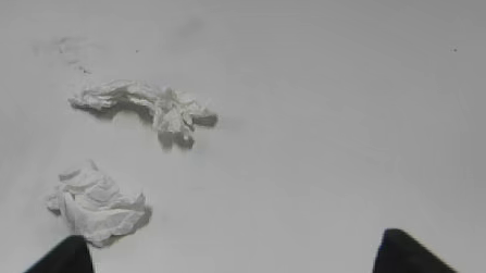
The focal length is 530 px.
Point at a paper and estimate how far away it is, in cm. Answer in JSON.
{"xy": [89, 200], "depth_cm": 36.8}
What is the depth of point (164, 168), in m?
0.387
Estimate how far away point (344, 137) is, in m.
0.412
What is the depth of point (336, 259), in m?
0.350
